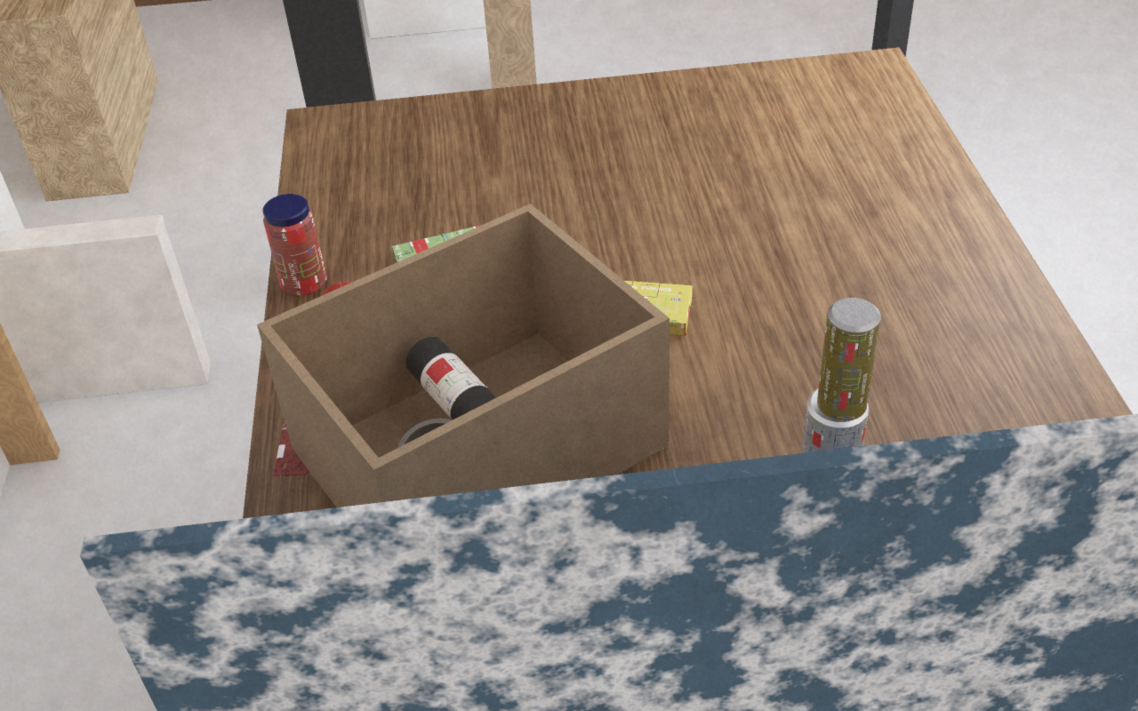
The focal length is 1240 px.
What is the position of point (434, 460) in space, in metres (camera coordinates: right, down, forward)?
(-0.149, 0.116, 1.372)

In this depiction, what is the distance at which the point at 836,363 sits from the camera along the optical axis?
1.27 meters

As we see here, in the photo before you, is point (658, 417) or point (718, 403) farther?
point (718, 403)

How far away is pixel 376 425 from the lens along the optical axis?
1.68 meters

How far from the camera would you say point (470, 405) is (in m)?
1.54

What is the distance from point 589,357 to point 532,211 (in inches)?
11.91

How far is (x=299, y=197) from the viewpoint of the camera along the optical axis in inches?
72.36

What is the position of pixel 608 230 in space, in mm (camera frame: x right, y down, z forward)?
(63, -199, 1984)

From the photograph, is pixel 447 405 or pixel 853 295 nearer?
pixel 447 405

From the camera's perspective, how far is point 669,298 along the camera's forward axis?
1815 millimetres

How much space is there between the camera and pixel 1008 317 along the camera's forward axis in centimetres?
178.3

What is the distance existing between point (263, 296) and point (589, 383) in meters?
2.10

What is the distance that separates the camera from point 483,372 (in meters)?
1.75

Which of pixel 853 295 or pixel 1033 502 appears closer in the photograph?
pixel 1033 502

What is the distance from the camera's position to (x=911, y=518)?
43.63 inches

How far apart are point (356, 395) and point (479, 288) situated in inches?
8.63

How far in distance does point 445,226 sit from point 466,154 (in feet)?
0.69
